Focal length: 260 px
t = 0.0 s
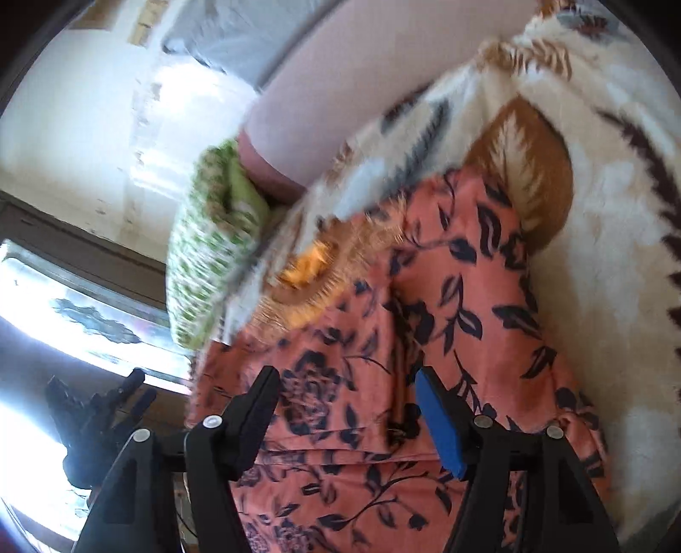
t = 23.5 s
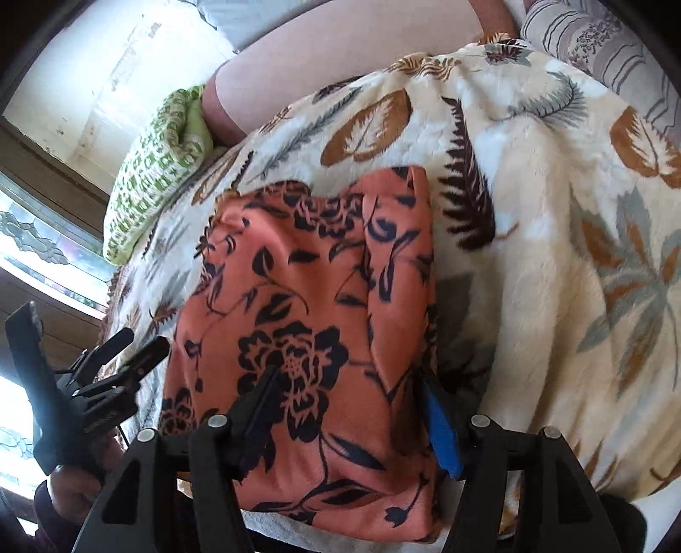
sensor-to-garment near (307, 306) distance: 5.9 in.
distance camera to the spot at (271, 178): 13.3 in.
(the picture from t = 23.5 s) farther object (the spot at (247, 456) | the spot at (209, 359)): The spot at (209, 359).
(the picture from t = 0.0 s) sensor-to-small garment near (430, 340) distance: 6.1 in.
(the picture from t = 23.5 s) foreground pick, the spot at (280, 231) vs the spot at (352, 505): The spot at (352, 505).
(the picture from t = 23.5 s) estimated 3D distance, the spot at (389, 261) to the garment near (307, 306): 2.1 in.
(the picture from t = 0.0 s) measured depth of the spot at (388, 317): 7.1 in.
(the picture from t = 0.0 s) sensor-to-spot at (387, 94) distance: 12.3 in.
